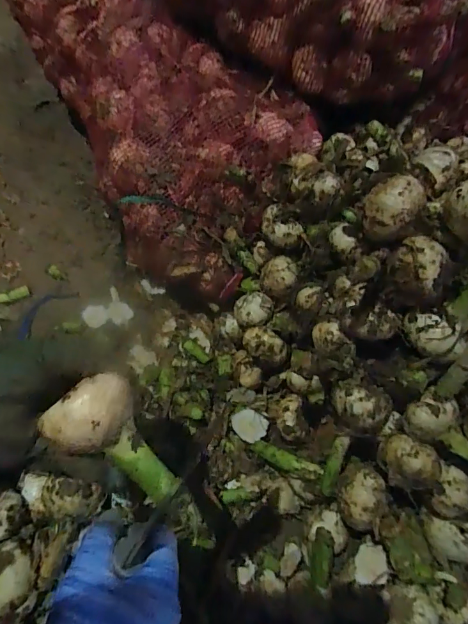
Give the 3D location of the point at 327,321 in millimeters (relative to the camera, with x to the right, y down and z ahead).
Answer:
(99, 10, 417)

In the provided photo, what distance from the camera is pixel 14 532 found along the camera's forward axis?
361mm

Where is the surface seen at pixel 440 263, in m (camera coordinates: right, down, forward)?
(0.162, -0.038, 0.310)

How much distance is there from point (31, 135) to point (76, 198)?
0.581 feet

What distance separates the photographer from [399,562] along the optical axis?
36.7cm

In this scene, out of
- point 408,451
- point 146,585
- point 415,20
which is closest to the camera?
point 146,585

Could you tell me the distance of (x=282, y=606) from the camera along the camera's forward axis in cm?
44.4

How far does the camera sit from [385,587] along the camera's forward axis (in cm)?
40.7

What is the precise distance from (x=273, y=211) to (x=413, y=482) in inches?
13.01

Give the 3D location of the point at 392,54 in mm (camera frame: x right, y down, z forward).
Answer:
(186, -302, 462)

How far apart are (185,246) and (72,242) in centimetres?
26.1

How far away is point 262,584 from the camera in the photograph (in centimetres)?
45.4

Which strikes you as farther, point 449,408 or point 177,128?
point 177,128

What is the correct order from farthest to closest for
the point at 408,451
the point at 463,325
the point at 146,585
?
the point at 408,451
the point at 463,325
the point at 146,585

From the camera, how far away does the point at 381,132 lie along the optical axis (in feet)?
1.29

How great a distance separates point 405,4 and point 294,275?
1.049 feet

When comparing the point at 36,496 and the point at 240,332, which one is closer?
the point at 36,496

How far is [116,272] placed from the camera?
2.011 ft

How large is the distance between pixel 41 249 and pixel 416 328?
1.891ft

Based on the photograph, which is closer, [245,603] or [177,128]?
[245,603]

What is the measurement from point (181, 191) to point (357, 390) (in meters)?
0.32

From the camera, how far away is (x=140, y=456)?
29.4cm

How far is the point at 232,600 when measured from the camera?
454 mm
